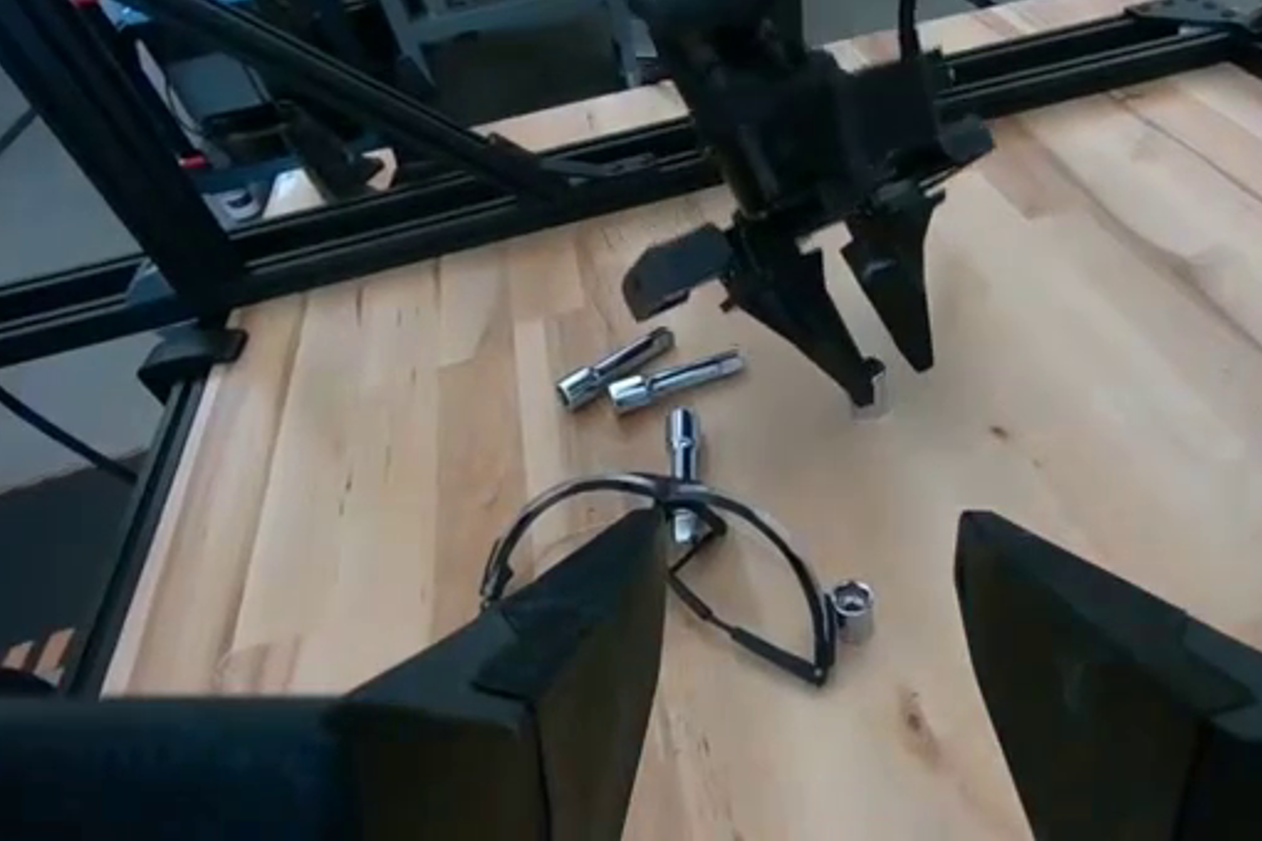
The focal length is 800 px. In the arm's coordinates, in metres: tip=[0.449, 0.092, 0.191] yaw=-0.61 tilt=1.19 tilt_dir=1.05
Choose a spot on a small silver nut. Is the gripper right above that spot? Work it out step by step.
Small silver nut: pixel (852, 604)
Going straight down, the gripper lands: below the image
Error right in the image ≈ -0.003 m
Error up in the image ≈ 0.097 m
Image right, in the arm's axes = (cos(yaw), sin(yaw)) = (cos(-0.61), sin(-0.61)) = (0.820, -0.573)
Image up, in the arm's axes = (-sin(yaw), cos(yaw)) = (0.573, 0.820)
Move = error right × image right + error up × image up = -0.003 × (0.820, -0.573) + 0.097 × (0.573, 0.820) = (0.053, 0.081) m
New position = tip + move = (0.449, 0.092) + (0.053, 0.081) = (0.502, 0.173) m
Distance to move = √(0.053² + 0.081²) = 0.097 m
Lined up (within 0.02 m)? 0.097 ≥ 0.02, so no
